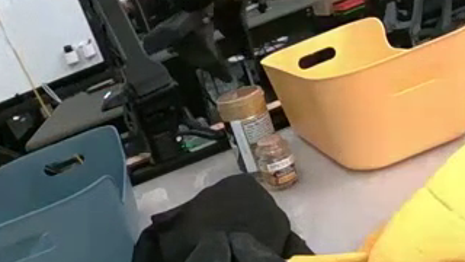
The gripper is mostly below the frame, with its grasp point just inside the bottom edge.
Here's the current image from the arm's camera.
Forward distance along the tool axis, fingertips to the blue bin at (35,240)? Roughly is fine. 32 centimeters.
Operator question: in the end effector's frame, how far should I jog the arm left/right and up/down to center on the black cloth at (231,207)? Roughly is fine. 3 centimeters to the right, 13 centimeters down.
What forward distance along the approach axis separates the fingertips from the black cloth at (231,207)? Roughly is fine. 30 centimeters.
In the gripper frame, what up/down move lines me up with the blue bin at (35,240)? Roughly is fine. 17 centimeters down.
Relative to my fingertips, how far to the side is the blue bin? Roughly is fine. 16 centimeters to the left.
